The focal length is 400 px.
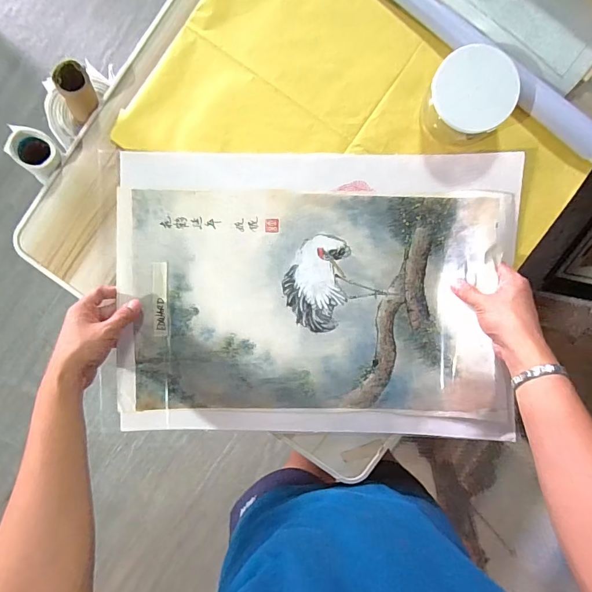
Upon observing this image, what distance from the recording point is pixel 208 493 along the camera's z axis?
1316 mm

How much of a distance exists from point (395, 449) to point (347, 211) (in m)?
0.864

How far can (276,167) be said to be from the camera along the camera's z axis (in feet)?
1.779

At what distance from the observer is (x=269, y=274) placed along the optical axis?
0.550 meters

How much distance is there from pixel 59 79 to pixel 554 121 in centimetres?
62.7

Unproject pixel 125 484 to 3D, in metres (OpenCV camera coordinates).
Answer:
(-0.565, 0.625, 1.322)

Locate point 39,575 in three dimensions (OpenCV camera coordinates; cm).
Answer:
(-20.8, 22.7, 32.4)

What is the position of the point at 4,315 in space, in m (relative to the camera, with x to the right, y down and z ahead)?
(-0.981, 0.065, 1.343)

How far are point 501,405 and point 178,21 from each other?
2.193 ft

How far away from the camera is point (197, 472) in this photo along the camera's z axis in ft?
4.357

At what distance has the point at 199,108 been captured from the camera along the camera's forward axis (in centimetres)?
54.4

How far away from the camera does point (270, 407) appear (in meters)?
0.549

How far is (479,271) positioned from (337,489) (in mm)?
347

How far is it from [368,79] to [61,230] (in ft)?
1.536

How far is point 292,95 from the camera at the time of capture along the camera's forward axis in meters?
0.538

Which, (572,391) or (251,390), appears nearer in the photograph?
(572,391)

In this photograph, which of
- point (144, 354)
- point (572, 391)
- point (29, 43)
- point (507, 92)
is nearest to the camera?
point (572, 391)

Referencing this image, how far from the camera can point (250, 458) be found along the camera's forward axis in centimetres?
129.9

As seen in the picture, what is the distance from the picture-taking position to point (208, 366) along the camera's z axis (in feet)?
1.806

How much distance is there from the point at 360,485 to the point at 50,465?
0.377 meters

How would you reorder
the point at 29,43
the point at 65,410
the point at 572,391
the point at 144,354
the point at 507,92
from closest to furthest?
the point at 572,391 < the point at 65,410 < the point at 507,92 < the point at 144,354 < the point at 29,43

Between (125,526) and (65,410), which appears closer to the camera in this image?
(65,410)

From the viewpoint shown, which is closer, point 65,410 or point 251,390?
point 65,410
